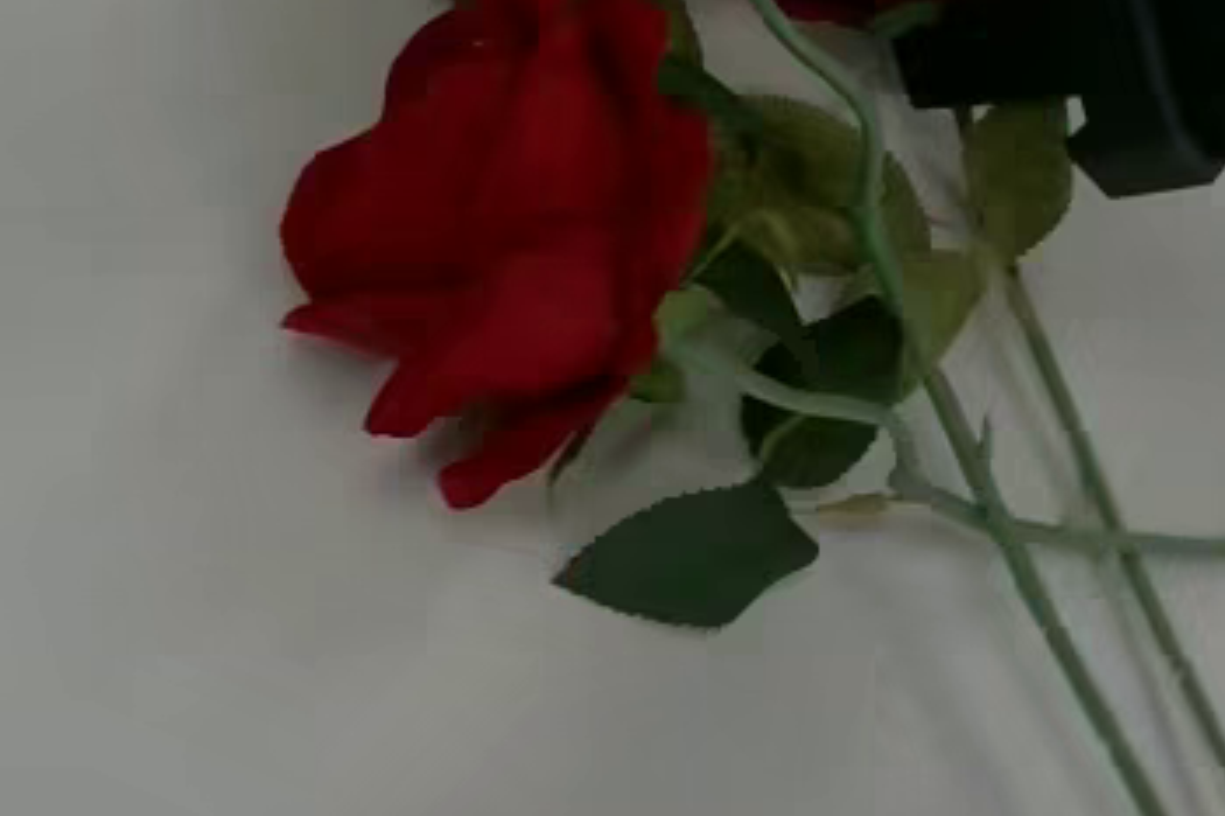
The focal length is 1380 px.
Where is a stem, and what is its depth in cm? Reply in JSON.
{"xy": [1023, 313], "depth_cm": 37.5}
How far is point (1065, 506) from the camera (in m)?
0.37
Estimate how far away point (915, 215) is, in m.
0.33
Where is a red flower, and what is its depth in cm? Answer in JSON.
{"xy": [523, 201], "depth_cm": 21.5}
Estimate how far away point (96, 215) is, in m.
0.24
